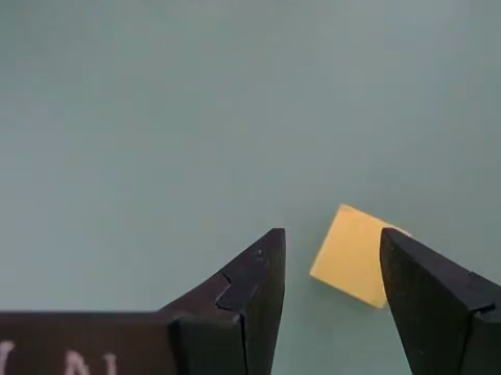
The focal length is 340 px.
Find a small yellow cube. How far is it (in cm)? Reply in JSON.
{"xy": [354, 255], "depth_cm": 12.2}
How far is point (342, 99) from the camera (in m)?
0.157
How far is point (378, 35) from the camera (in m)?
0.166
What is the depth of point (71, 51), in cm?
17.3
